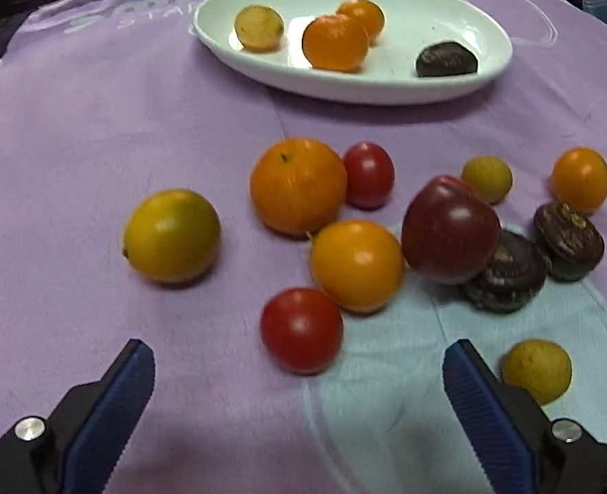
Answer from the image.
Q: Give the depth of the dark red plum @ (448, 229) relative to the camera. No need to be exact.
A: I'd estimate 14 centimeters.
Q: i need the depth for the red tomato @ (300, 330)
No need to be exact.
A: It's 14 centimeters away.
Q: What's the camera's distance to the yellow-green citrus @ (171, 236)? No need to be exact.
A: The yellow-green citrus @ (171, 236) sits about 16 centimeters away.
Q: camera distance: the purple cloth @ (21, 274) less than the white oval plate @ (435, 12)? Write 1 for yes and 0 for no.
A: 1
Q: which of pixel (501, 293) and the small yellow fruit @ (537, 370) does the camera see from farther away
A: Pixel (501, 293) is more distant.
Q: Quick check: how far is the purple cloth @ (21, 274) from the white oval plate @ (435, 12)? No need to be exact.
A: It's about 40 centimeters.
